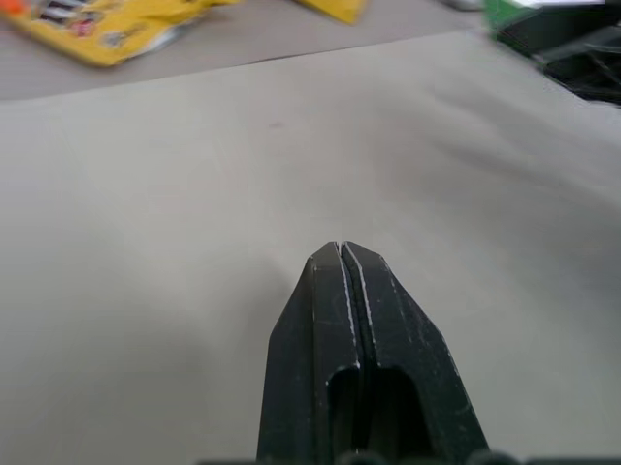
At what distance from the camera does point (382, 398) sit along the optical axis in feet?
0.20

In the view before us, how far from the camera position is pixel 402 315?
0.07 meters

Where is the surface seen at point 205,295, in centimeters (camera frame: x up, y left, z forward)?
(-2.1, 3.5, 12.6)

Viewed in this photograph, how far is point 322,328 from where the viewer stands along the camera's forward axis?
0.203 feet

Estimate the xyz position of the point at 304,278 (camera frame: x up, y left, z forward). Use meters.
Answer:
(-0.009, 0.001, 0.077)

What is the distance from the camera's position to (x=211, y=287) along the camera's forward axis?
12.9cm

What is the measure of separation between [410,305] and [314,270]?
0.064 ft

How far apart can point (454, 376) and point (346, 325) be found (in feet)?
0.06

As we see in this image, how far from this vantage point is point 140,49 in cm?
22.9

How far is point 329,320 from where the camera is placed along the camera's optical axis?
0.208ft

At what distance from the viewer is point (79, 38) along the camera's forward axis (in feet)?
0.68

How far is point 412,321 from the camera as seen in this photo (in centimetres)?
6.5

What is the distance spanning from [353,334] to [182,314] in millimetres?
75

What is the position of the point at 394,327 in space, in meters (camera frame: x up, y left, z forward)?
(-0.016, -0.014, 0.063)

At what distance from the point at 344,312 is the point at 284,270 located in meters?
0.08

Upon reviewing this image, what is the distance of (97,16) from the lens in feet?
0.71
